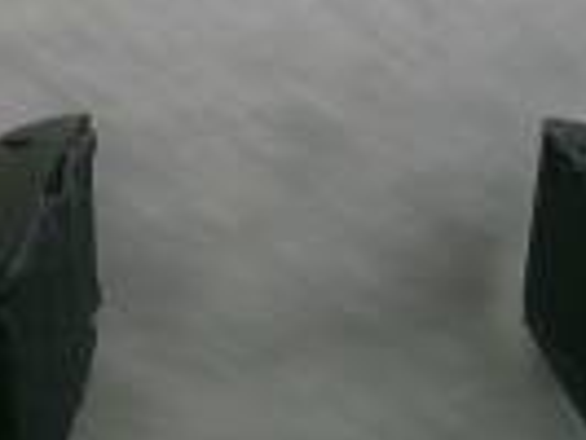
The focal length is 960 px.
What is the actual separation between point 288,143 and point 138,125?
0.067 feet

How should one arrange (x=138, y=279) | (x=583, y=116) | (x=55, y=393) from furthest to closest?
1. (x=583, y=116)
2. (x=138, y=279)
3. (x=55, y=393)

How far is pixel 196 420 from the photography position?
0.117 meters

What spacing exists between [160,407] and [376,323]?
0.027 m

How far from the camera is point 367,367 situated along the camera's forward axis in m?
0.105

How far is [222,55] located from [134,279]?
4.5 centimetres

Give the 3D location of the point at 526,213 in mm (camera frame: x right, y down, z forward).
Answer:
(28, -1, 118)

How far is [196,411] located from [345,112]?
0.149 ft

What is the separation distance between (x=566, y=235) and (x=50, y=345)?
50 mm

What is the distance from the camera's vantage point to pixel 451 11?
145 mm

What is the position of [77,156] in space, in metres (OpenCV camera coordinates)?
(-0.021, -0.006, 0.093)

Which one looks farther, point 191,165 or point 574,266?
point 191,165

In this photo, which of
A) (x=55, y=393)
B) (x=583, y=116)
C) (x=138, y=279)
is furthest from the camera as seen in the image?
(x=583, y=116)

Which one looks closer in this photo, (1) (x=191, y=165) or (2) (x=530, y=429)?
(2) (x=530, y=429)

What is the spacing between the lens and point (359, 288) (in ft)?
0.390

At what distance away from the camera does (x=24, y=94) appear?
0.133 m

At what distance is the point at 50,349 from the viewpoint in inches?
3.19

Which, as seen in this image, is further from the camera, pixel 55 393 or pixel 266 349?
pixel 266 349

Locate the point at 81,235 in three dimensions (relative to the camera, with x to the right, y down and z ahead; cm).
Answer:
(-2.1, 0.2, 9.5)

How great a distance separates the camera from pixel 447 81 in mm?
129

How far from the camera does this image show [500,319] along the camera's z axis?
0.107 metres

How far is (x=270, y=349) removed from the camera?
0.398 feet
